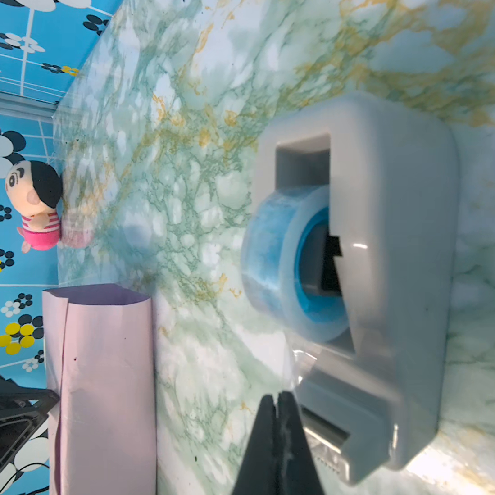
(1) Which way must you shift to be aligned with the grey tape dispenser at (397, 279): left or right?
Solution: Right
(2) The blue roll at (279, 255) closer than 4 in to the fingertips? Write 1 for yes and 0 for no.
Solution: 1
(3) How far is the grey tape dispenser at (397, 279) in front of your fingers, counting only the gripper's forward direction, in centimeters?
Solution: Approx. 0.8 cm
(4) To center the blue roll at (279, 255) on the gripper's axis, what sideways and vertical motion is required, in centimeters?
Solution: 0.3 cm right, 4.7 cm up
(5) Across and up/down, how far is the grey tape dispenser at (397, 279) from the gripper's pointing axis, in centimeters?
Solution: 3.6 cm right, 4.1 cm up
